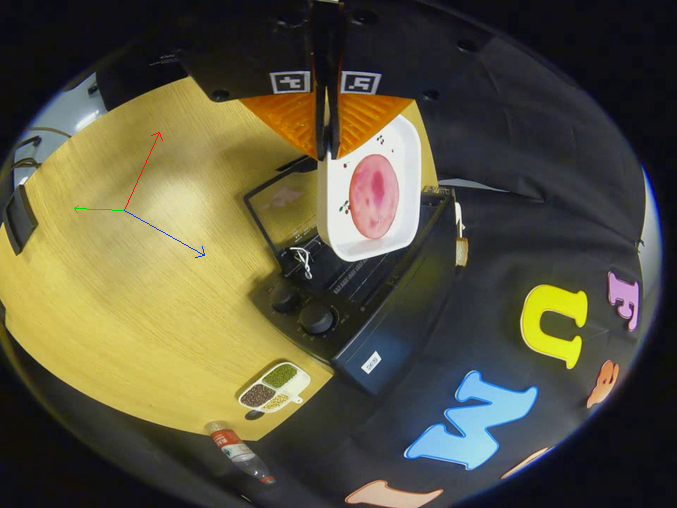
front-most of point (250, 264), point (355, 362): point (355, 362)
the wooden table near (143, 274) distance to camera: 20.7 centimeters
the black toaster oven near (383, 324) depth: 25.3 centimeters
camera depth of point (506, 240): 69.8 centimeters
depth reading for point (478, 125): 54.6 centimeters
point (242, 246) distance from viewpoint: 30.9 centimeters
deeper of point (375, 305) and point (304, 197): point (304, 197)
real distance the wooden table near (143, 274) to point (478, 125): 98.1 centimeters
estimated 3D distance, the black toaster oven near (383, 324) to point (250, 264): 21.4 centimeters
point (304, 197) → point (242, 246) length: 13.4 centimeters
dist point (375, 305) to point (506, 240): 77.7 centimeters
